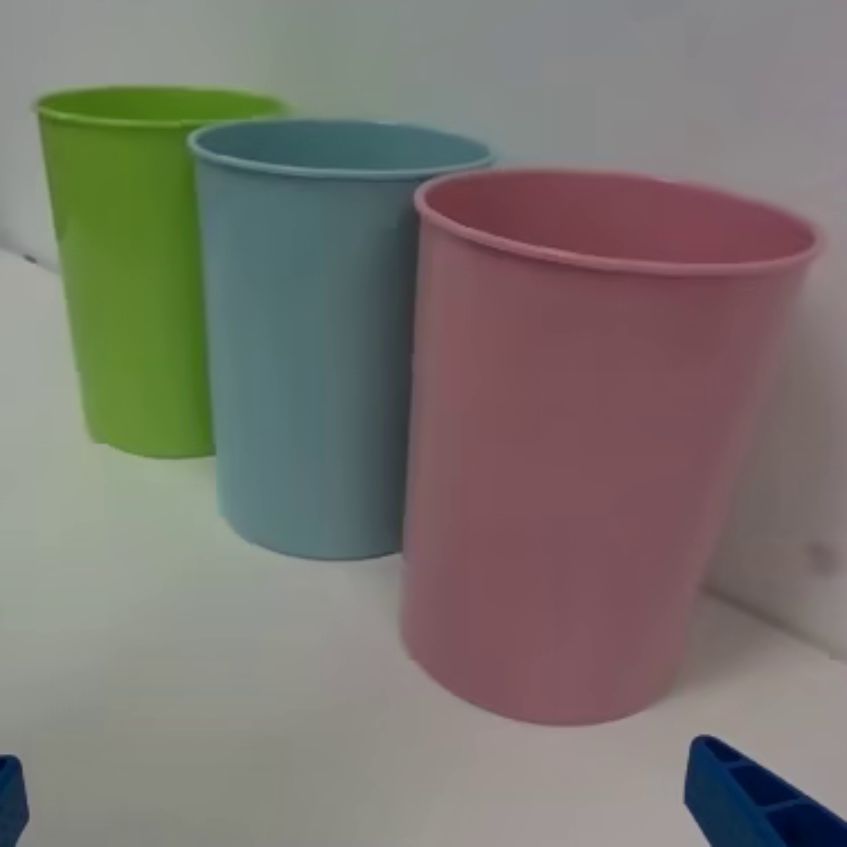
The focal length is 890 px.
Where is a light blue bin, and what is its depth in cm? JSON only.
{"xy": [309, 262], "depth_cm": 42.7}
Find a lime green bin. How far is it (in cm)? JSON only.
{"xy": [122, 183], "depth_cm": 52.0}
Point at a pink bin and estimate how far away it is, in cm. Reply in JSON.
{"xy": [584, 397], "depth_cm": 32.8}
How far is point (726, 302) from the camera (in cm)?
30.5
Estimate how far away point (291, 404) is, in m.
0.474
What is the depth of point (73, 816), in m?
0.365
